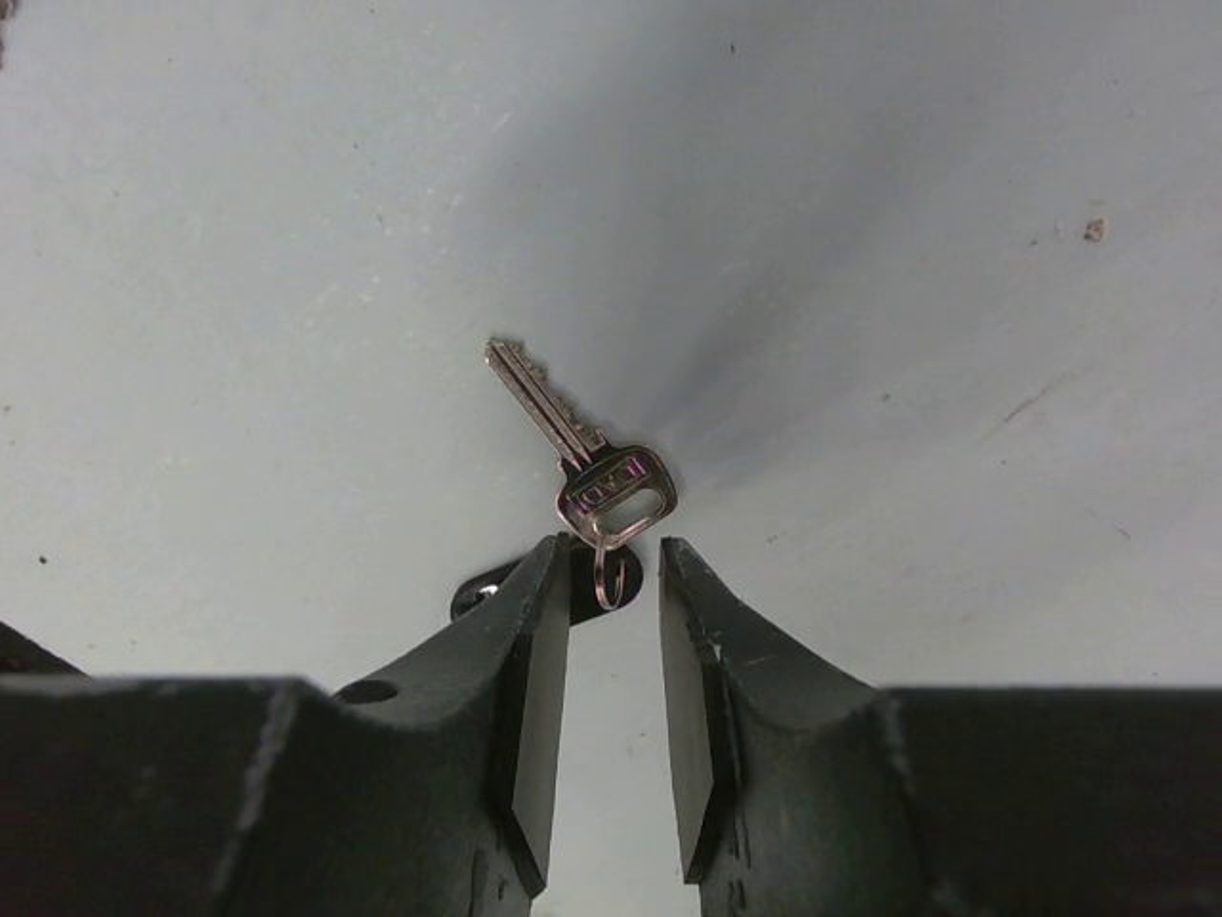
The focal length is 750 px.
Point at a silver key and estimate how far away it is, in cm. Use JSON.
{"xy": [604, 472], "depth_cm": 15.6}
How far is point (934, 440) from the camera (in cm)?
16.0
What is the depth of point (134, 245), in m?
0.138
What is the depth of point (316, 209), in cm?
13.4
